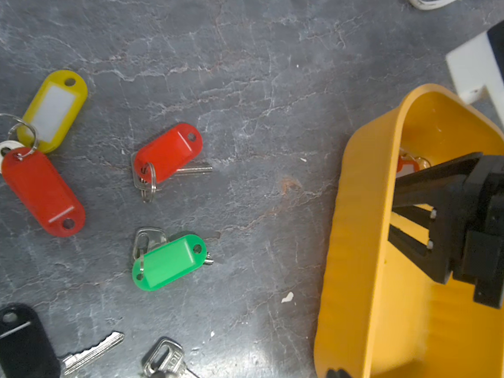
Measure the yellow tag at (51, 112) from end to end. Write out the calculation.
Real size ≈ 4.0 cm
Opposite edges: (38, 136), (75, 73)
Apparent size = √((75 − 38)² + (136 − 73)²) = 73 px
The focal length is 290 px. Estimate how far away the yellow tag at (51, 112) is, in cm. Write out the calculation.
Depth = focal length × real size ÷ apparent size = 290 × 4.0 ÷ 73 = 15.9 cm
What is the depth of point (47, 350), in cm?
15.7
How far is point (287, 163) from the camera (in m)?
0.232
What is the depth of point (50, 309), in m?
0.161
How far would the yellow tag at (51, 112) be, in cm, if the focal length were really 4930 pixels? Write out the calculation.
Depth = focal length × real size ÷ apparent size = 4930 × 4.0 ÷ 73 = 270.1 cm
